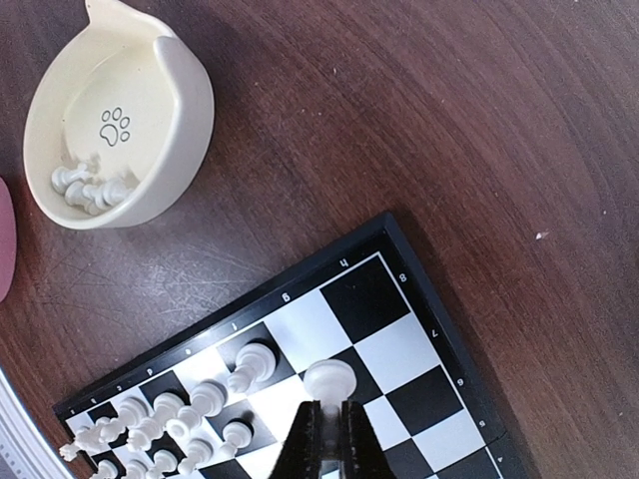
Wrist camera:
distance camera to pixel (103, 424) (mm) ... 163
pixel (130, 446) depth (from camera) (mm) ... 120
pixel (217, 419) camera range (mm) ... 162
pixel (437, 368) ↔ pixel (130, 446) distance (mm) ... 154
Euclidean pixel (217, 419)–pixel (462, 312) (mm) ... 145
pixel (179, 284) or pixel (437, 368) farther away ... pixel (179, 284)
